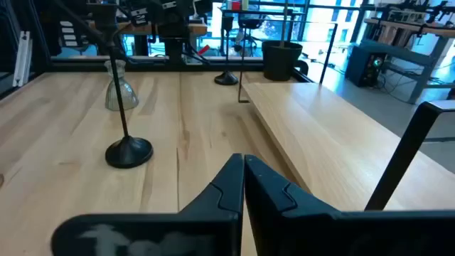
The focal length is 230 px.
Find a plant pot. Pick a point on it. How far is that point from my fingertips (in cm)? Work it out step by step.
Where the fingertips would meet: pixel (247, 167), depth ≈ 10.9 cm
Plant pot: pixel (280, 57), depth ≈ 66.4 cm
Ahead = object depth − fingertip depth = 66.4 − 10.9 = 55.5 cm
Right of the fingertips ≈ 14.7 cm
Down from the fingertips ≈ -22.1 cm
Straight-line distance = √(ahead² + right² + down²) = √(55.5² + 14.7² + (-22.1)²) = 61.5 cm
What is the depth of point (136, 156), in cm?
33.9
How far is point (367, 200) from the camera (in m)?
0.25
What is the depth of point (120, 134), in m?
0.41
